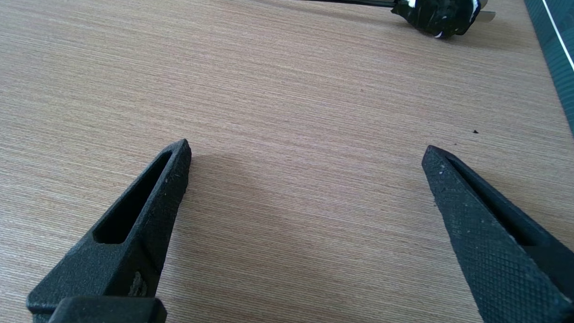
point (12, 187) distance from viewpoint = 119 mm.
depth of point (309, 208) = 125 mm.
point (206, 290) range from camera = 106 mm.
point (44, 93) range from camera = 144 mm.
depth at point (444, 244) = 122 mm.
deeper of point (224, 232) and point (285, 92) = Point (285, 92).
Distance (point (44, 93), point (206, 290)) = 123 mm.
